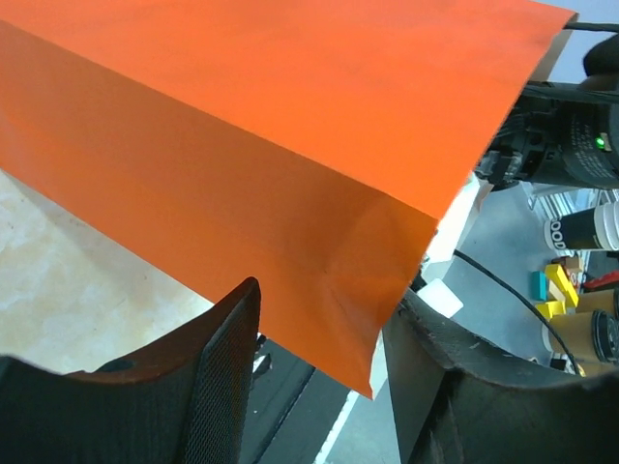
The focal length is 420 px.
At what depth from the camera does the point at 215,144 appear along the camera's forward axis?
0.403ft

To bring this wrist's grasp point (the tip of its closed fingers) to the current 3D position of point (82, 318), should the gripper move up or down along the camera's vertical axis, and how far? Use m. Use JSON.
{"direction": "down", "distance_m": 0.040}

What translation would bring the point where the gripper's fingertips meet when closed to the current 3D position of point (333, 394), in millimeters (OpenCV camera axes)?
(20, 142, 262)

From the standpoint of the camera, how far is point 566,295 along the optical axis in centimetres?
79.4

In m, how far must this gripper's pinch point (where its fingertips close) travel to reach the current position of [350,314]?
0.019

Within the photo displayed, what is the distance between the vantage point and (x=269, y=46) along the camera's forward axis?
0.138 m

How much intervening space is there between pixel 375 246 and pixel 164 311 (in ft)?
0.840

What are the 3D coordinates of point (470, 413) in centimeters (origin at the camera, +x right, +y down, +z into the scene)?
(2.4, 2.6, 6.0)

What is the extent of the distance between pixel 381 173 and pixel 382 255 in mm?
22

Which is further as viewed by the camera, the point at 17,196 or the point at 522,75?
the point at 17,196

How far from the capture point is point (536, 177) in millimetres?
233

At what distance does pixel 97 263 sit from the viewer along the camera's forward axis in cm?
29.7

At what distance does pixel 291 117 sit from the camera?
0.377 ft

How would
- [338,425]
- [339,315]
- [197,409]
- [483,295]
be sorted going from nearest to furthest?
1. [197,409]
2. [339,315]
3. [338,425]
4. [483,295]

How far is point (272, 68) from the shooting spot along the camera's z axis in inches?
5.12

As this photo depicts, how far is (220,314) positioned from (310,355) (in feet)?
0.240

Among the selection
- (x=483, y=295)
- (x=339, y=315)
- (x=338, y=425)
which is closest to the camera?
(x=339, y=315)

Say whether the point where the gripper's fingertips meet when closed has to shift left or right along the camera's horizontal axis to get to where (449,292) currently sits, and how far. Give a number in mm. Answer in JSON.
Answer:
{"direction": "right", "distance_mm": 63}

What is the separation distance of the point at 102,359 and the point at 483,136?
0.284 metres

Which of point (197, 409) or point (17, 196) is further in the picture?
point (17, 196)

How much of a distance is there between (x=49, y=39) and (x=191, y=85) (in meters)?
0.060

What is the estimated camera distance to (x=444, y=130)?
11.3cm

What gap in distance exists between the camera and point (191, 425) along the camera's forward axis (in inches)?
2.74

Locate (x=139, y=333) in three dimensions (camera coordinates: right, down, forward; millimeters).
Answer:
(-125, 75, 309)

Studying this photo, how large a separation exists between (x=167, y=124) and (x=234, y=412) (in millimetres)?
86

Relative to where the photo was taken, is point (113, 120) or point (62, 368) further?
point (62, 368)

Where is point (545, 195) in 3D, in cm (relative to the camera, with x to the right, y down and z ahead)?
(48.4, -7.4, 83.9)
